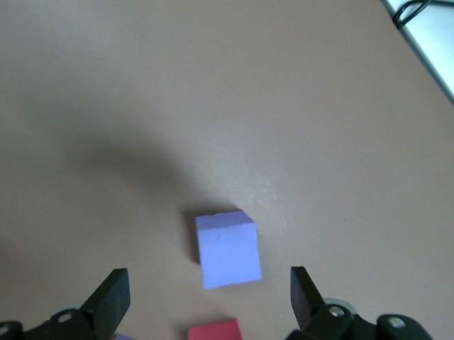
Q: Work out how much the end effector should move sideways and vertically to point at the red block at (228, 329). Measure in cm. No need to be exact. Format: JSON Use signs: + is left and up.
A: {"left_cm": -1, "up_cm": -14}
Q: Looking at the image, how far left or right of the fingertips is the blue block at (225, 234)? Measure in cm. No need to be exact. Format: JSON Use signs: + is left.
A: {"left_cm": -1}
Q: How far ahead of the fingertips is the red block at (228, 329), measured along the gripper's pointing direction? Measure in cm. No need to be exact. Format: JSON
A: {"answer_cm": 14}
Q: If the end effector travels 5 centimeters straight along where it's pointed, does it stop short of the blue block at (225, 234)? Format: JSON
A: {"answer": true}
